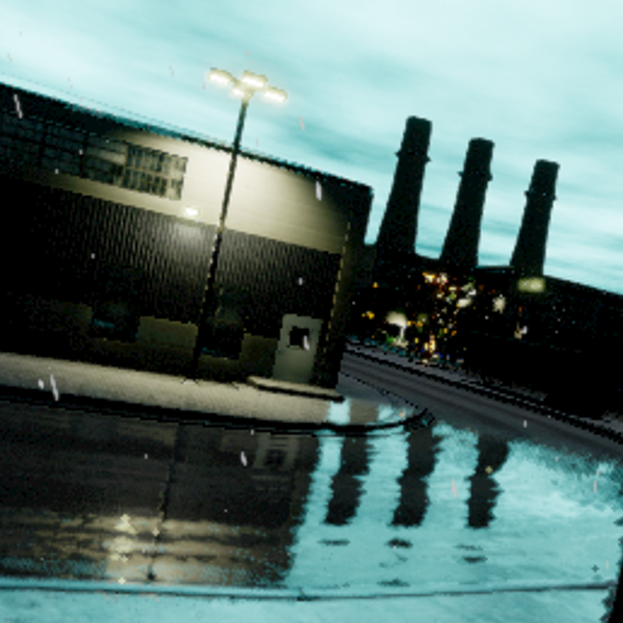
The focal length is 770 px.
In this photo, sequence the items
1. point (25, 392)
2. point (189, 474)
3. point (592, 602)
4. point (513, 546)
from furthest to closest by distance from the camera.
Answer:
point (25, 392) → point (189, 474) → point (513, 546) → point (592, 602)

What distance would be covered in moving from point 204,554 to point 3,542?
88.4 inches

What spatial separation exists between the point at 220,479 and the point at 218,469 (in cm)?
76

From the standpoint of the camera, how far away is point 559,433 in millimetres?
32874

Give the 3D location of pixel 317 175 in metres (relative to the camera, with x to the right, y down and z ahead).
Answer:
(0.37, -4.83, 28.62)

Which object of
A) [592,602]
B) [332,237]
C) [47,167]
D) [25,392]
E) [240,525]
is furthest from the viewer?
[332,237]

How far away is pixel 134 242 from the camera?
27.2 meters

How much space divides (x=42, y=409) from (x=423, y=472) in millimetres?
8619

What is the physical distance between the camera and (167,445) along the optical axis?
1634cm

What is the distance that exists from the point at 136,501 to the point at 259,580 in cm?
324

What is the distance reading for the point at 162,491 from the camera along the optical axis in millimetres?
12707

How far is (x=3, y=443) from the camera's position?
14.2 m

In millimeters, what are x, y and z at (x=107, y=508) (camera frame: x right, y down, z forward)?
(-2775, 2802, 11314)

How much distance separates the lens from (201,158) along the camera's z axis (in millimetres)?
27667

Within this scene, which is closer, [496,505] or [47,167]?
[496,505]

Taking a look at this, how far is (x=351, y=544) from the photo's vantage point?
450 inches

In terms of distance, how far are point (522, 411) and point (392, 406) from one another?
15028 mm

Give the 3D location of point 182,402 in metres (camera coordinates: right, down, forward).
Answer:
(-3.24, 2.45, 20.91)

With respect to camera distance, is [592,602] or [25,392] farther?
[25,392]

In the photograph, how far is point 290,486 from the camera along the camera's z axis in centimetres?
1454

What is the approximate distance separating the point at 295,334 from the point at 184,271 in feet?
14.8

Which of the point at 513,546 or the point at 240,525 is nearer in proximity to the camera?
the point at 240,525

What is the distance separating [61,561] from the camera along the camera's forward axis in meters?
9.03
